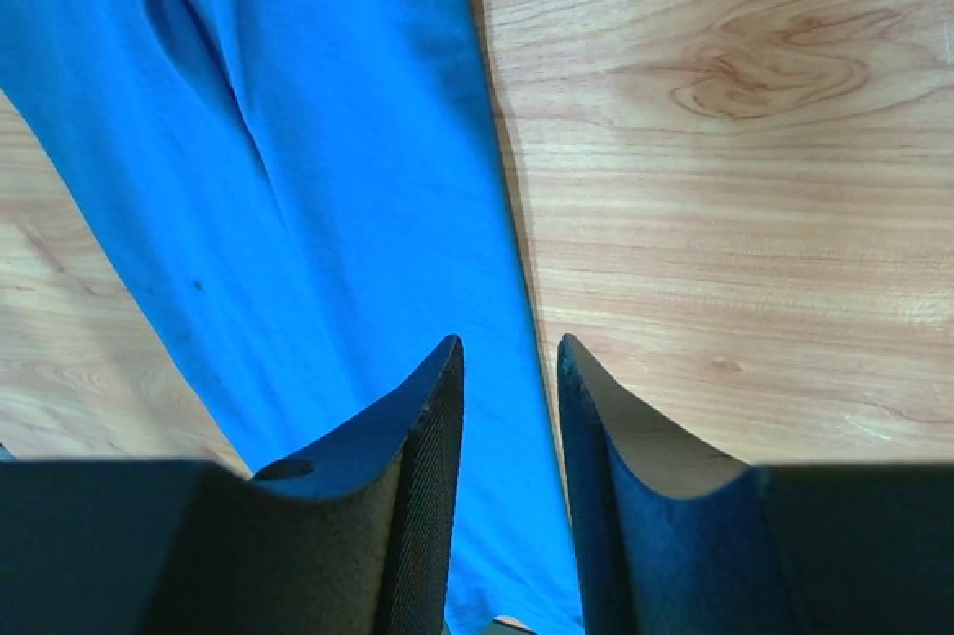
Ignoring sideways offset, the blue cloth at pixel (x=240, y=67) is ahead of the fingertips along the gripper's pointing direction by 9.5 cm.
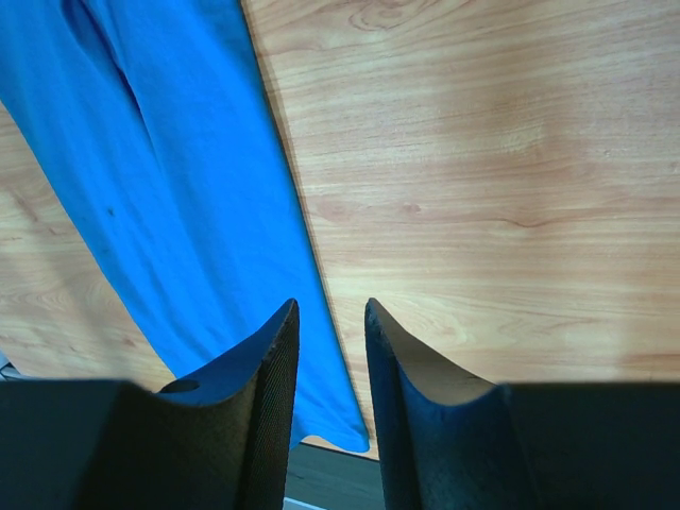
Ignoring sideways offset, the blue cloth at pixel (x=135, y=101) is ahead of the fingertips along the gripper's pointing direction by 15.7 cm.
